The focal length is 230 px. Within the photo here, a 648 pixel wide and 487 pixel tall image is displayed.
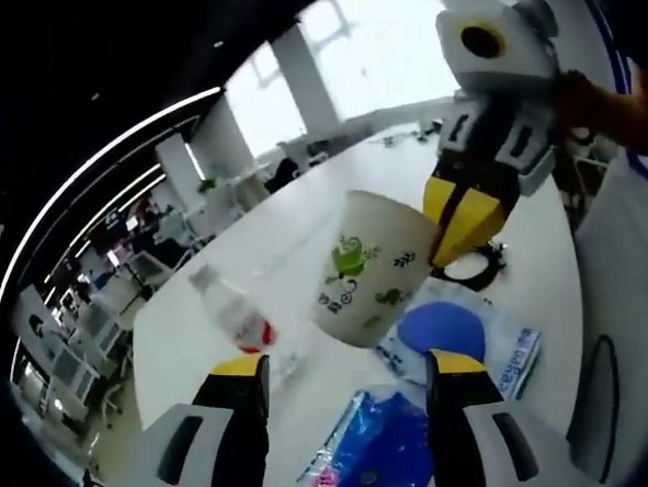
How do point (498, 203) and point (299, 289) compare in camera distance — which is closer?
point (498, 203)

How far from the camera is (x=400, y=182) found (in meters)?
0.652

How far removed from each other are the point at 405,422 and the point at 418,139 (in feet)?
3.988

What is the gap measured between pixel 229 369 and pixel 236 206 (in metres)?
2.543

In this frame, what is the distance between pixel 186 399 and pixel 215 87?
15.444ft

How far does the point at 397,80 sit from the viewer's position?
1.885 meters

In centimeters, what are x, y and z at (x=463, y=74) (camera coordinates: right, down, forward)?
(8.8, -11.5, 10.2)

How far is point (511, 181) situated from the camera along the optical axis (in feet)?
0.284

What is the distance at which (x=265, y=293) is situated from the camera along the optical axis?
45.1 cm

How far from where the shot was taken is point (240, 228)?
3.008 feet

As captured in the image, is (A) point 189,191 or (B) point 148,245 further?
(A) point 189,191

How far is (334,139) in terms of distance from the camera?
273.3 centimetres

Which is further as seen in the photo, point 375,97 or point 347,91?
point 347,91

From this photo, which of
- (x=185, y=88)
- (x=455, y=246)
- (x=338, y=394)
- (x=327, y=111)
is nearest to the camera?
(x=455, y=246)

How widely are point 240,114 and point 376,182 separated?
161.77 inches

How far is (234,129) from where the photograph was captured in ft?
13.319

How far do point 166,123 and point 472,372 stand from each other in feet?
18.088

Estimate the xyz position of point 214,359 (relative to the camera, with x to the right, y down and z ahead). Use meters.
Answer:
(-0.200, 0.201, 0.345)

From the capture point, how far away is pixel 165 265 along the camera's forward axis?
1.639m

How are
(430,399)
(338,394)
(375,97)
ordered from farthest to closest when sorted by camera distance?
1. (375,97)
2. (338,394)
3. (430,399)

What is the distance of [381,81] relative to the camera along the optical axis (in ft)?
6.587

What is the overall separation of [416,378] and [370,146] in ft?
4.393

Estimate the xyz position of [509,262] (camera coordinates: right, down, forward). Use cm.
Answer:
(26.3, 2.3, 25.4)
